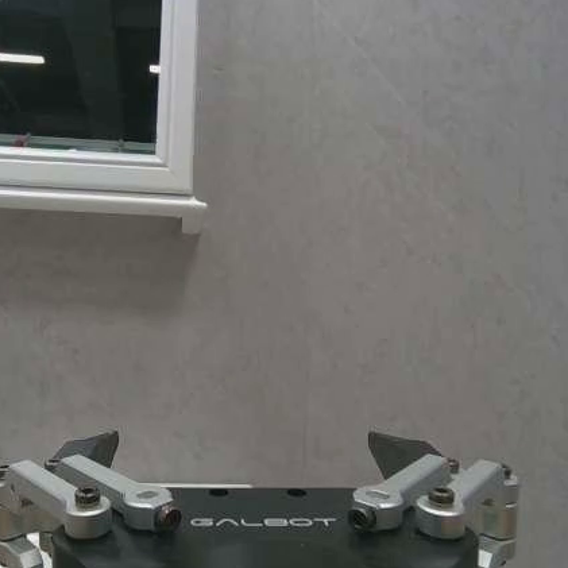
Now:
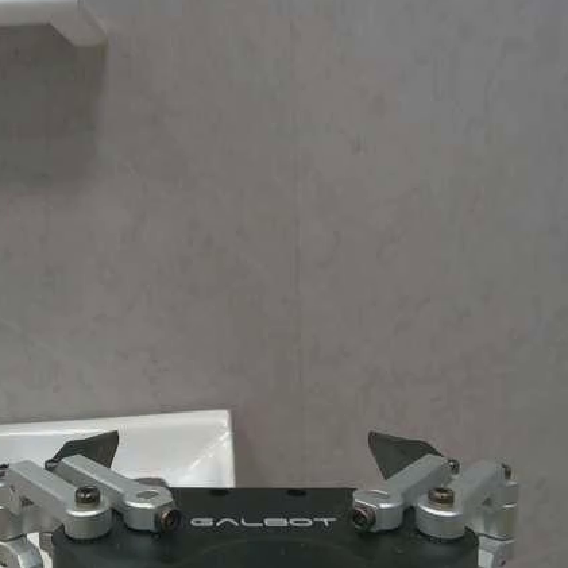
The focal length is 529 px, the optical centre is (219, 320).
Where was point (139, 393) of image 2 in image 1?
[185, 467]
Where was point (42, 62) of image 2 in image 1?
[160, 239]
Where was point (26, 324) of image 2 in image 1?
[113, 404]
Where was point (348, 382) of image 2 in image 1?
[339, 473]
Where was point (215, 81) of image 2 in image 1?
[263, 261]
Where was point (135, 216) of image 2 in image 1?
[202, 337]
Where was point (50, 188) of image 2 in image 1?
[150, 313]
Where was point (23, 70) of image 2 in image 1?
[147, 242]
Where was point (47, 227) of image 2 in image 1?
[142, 338]
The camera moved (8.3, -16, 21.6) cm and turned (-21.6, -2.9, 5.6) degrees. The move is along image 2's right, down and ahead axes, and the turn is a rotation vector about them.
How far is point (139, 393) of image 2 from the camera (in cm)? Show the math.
In image 1: (185, 467)
Lens distortion: small
With the camera's turn undone = (185, 467) rotated by (21.6, 2.9, -5.6) degrees = (217, 265)
Parallax in y = 265 − 393 = -128 px
Pixels from centre = 265 − 320 = -55 px
Depth = (focal length × move down − pixels from centre × move ahead) ÷ parallax = (529 × (-16) − (-55) × 21.6) ÷ (-128) = (-8464 − (-1188)) ÷ (-128) = -7276 ÷ (-128) = 56.8 cm
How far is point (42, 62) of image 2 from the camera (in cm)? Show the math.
In image 1: (160, 239)
Lens distortion: small
With the camera's turn undone = (160, 239) rotated by (21.6, 2.9, -5.6) degrees = (161, 18)
Parallax in x = 161 − 42 = 119 px
Pixels from centre = 161 − 219 = -58 px
Depth = (focal length × move right − pixels from centre × move ahead) ÷ parallax = (529 × 8.3 − (-58) × 21.6) ÷ 119 = (4390.7 − (-1252.8)) ÷ 119 = 5643.5 ÷ 119 = 47.4 cm
